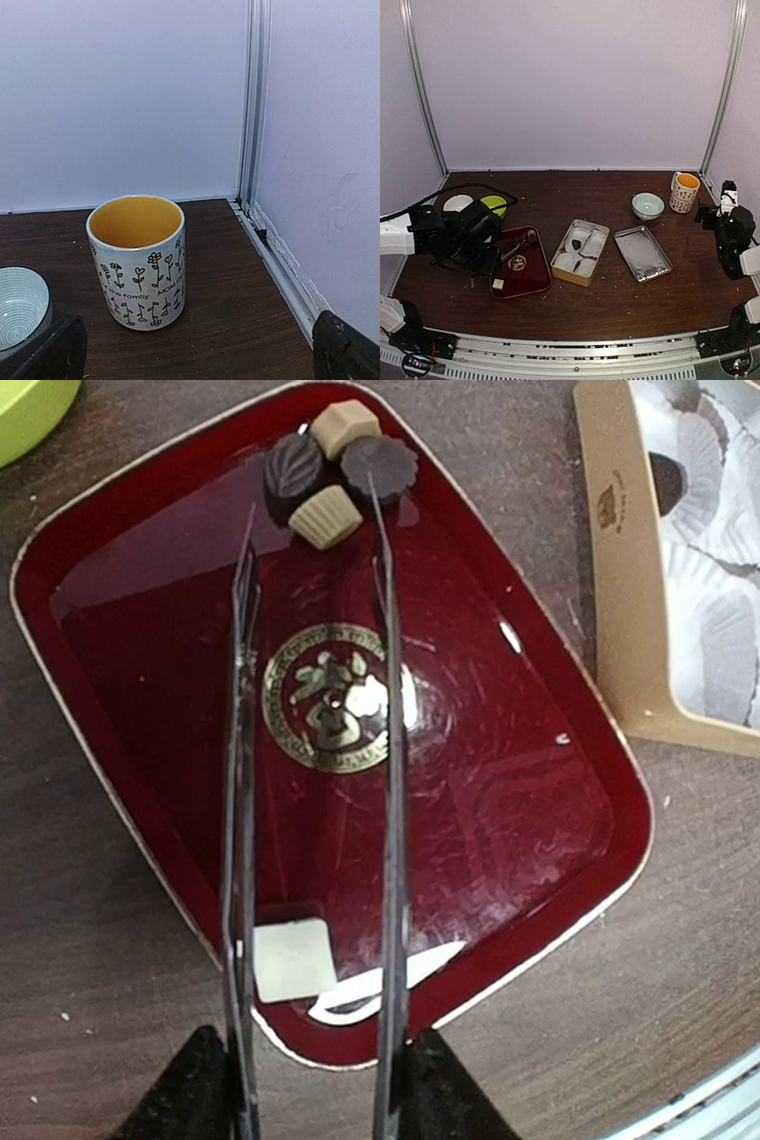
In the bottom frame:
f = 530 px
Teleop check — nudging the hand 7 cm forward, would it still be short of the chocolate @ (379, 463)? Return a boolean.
True
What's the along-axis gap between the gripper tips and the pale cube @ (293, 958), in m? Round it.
~0.07 m.
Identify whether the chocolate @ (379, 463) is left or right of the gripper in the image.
Right.
